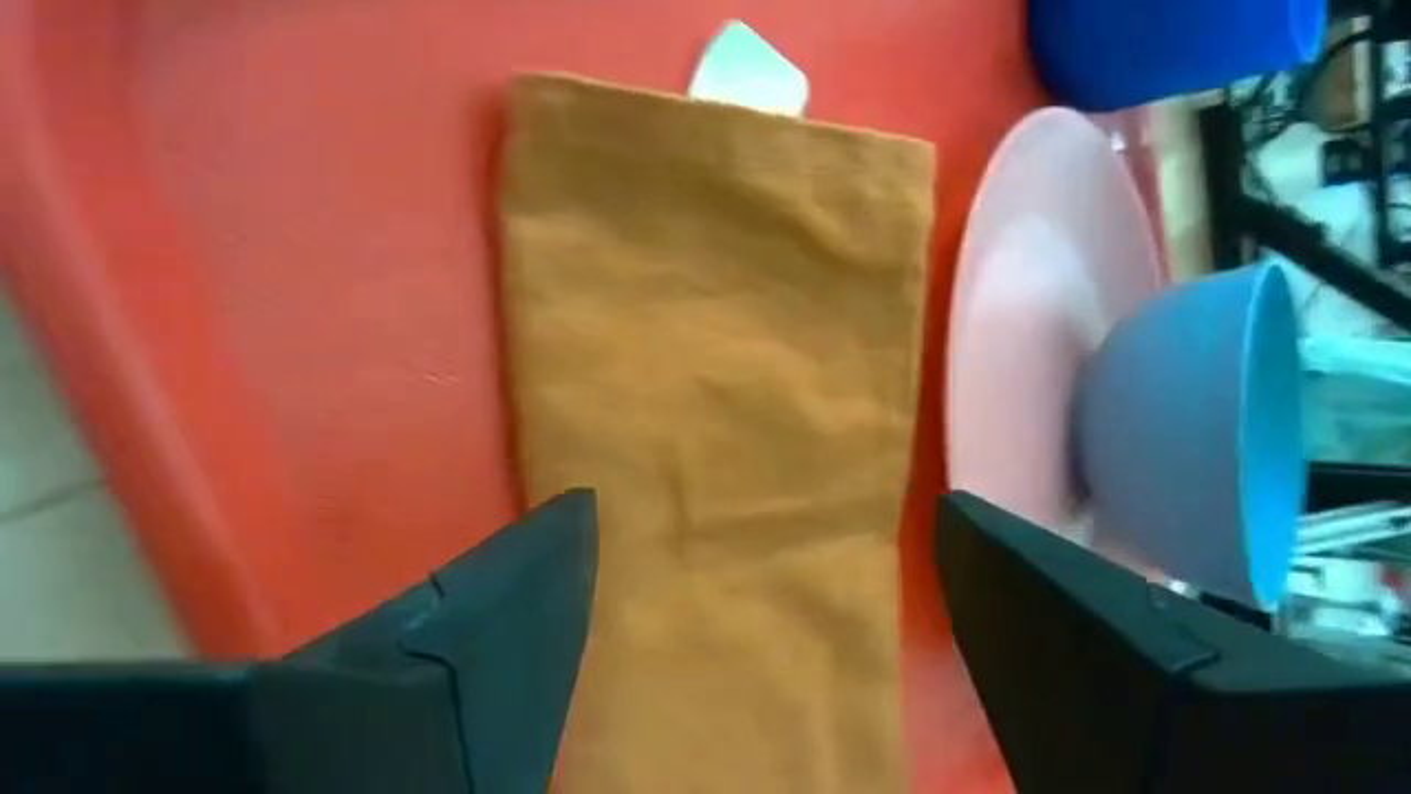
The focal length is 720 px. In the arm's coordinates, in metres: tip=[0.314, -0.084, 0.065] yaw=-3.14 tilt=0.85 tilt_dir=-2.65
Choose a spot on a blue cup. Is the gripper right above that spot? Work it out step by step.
Blue cup: at (1125, 54)
Where the gripper would land: (554, 495)
Gap right in the picture: about 0.242 m
Gap up in the picture: about 0.166 m
Picture right, in the arm's axes = (cos(yaw), sin(yaw)) = (cos(-3.14), sin(-3.14)) = (-1.000, -0.002)
Picture up, in the arm's axes = (-sin(yaw), cos(yaw)) = (0.002, -1.000)
Move = gap right * picture right + gap up * picture up = 0.242 * (-1.000, -0.002) + 0.166 * (0.002, -1.000) = (-0.242, -0.166) m
New position = tip + move = (0.314, -0.084) + (-0.242, -0.166) = (0.072, -0.250) m
Length of the move = sqrt((-0.242)^2 + (-0.166)^2) = 0.293 m
Lined up (within 0.02 m)? 0.293 >= 0.02, so no
